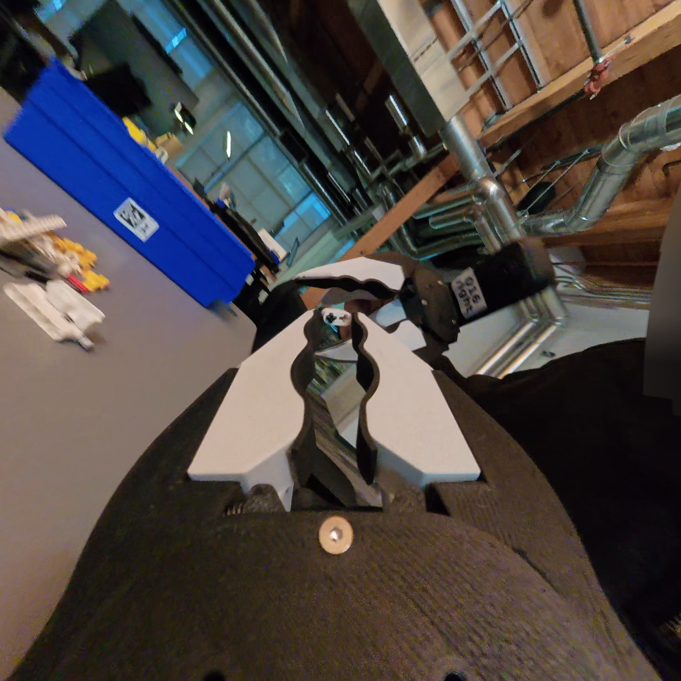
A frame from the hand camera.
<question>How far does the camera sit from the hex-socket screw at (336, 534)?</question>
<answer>5.2 cm</answer>
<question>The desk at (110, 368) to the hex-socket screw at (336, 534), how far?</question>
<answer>19.1 cm</answer>
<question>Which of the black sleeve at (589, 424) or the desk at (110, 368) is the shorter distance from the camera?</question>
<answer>the desk</answer>
